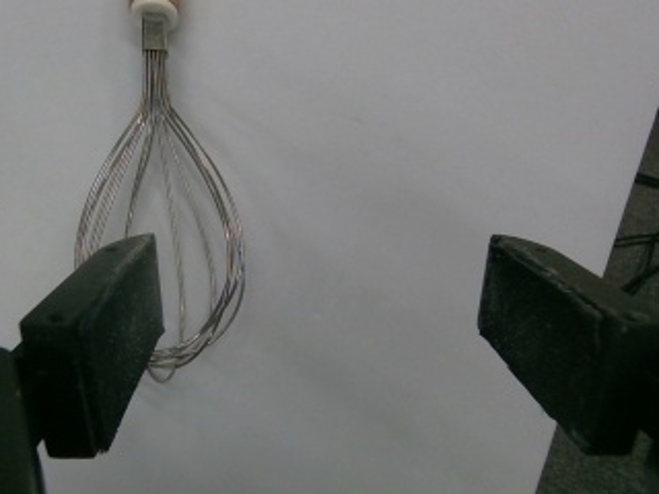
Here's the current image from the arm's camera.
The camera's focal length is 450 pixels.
Question: Depth to the surface at (371, 225), please. Report lengths in mm. Digits only.
Answer: 183

Question: Is the surface at (225, 383) more distant from the camera than 62 millimeters?
Answer: Yes.

Question: Depth to the surface at (647, 427), please. Report lengths in mm. Digits only.
Answer: 73

